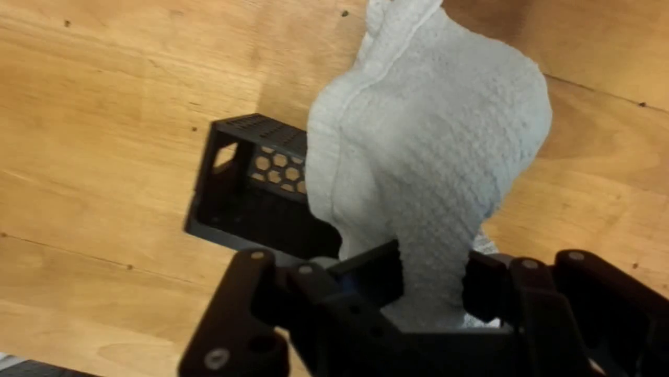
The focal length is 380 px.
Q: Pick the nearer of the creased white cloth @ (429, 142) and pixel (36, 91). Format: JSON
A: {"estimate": "creased white cloth @ (429, 142)"}
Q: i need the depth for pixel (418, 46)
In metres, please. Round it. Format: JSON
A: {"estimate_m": 0.15}
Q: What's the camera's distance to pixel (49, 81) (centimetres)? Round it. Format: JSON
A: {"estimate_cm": 37}
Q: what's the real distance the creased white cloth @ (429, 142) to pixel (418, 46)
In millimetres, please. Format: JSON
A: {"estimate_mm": 40}
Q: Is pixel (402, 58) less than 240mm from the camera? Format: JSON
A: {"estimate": true}
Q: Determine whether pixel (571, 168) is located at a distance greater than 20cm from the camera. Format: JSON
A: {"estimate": true}
